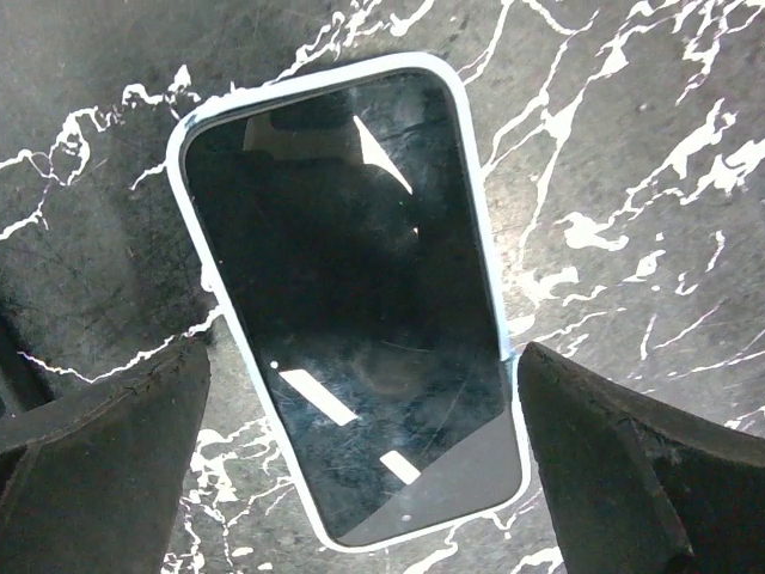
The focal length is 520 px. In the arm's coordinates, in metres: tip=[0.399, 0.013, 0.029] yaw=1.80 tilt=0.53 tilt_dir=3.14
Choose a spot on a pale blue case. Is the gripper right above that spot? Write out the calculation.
Pale blue case: pixel (350, 300)
Spot straight below the gripper: (360, 351)
Gap right in the picture ≈ -0.002 m
Gap up in the picture ≈ 0.016 m
Picture right, in the arm's axes = (cos(yaw), sin(yaw)) = (cos(1.80), sin(1.80)) = (-0.227, 0.974)
Picture up, in the arm's axes = (-sin(yaw), cos(yaw)) = (-0.974, -0.227)
Move = gap right × picture right + gap up × picture up = -0.002 × (-0.227, 0.974) + 0.016 × (-0.974, -0.227) = (-0.015, -0.006) m
New position = tip + move = (0.399, 0.013) + (-0.015, -0.006) = (0.384, 0.007) m
Distance to move = √((-0.015)² + (-0.006)²) = 0.016 m
Lined up (within 0.02 m)? 0.016 < 0.02, so yes
